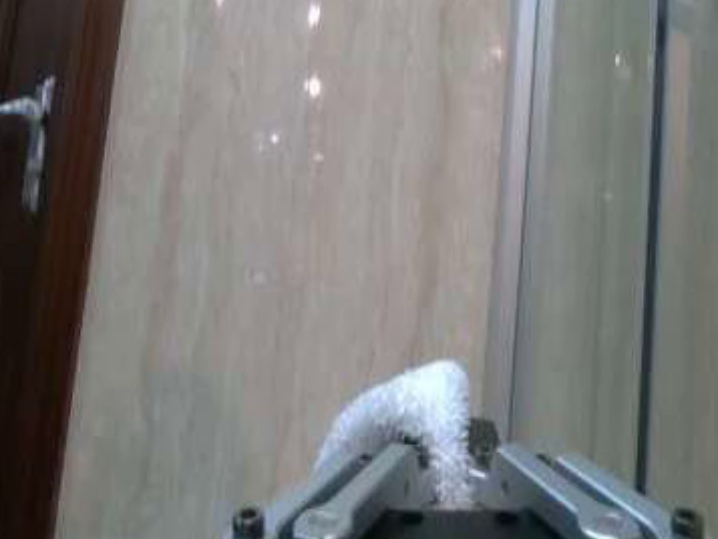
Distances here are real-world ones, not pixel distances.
Q: how far away is point x=306, y=431 from point x=109, y=439
A: Point x=109, y=439 and point x=306, y=431 sit about 21.9 centimetres from each other.
Q: how far away is point x=385, y=9 from point x=324, y=73
A: Point x=324, y=73 and point x=385, y=9 sit about 9.6 centimetres from each other.
Q: how far away is point x=163, y=121 from point x=47, y=385
A: Point x=47, y=385 and point x=163, y=121 sit about 25.6 centimetres from each other.
Q: how far away is point x=109, y=439 from the camera in this shot
A: In camera coordinates, point x=109, y=439 has a depth of 75.8 centimetres.
